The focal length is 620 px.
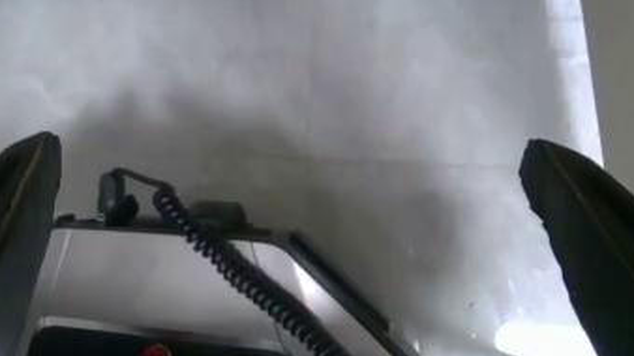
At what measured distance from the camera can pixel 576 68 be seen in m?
0.72

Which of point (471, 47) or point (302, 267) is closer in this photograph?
point (302, 267)

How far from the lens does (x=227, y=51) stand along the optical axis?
77.3 centimetres

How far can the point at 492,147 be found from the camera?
738 mm

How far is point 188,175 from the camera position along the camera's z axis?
2.603 feet

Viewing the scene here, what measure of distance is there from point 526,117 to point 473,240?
155 mm

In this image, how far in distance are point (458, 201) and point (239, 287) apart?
331mm

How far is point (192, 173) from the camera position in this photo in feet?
2.60

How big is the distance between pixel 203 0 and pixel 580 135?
476 mm

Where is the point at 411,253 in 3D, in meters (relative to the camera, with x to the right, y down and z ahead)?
(0.112, 0.092, 0.765)

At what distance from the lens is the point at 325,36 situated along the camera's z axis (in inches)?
29.72

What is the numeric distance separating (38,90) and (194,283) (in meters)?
0.44

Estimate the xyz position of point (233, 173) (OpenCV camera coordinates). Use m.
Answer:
(-0.109, -0.006, 0.785)

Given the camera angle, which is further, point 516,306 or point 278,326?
point 516,306

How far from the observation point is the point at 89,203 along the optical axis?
81.4 centimetres

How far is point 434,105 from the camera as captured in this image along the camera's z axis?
74.4 centimetres

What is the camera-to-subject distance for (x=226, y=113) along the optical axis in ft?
2.56

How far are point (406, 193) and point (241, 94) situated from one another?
23.9 centimetres

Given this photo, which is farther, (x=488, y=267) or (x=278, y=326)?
(x=488, y=267)

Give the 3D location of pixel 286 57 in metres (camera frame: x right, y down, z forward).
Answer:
(-0.040, -0.151, 0.764)

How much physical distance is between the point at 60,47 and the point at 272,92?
0.991 feet
